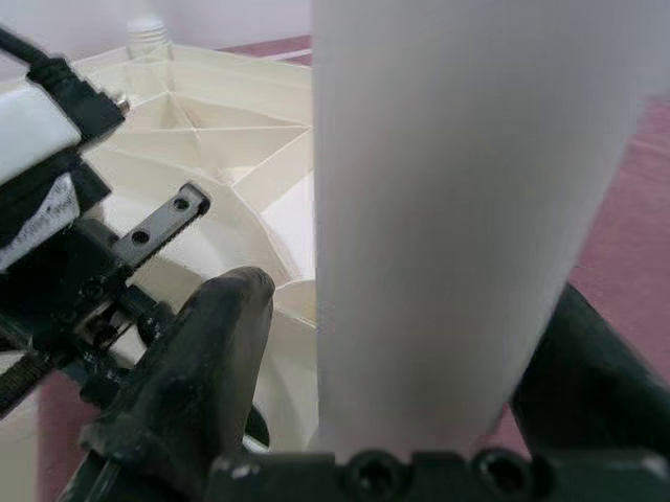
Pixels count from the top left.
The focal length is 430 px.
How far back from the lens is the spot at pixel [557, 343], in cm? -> 6.6cm
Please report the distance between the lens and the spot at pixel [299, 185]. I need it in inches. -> 12.1in
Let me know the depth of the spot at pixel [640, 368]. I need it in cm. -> 6.1cm
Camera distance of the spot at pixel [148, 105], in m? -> 0.353m
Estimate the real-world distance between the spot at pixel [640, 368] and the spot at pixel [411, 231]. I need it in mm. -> 38mm
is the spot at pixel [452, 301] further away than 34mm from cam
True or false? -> True
